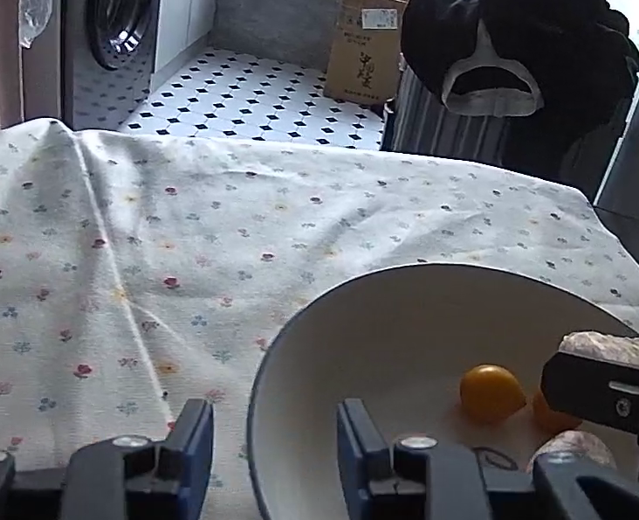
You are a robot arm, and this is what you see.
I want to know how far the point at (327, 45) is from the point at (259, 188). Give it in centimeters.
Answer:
236.5 cm
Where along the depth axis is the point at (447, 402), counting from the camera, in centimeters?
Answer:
27.5 cm
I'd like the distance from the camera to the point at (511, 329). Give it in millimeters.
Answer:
296 mm
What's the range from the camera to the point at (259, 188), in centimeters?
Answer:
40.4 cm
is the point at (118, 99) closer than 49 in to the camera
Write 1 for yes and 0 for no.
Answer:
0
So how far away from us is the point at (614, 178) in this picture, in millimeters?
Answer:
1237 mm
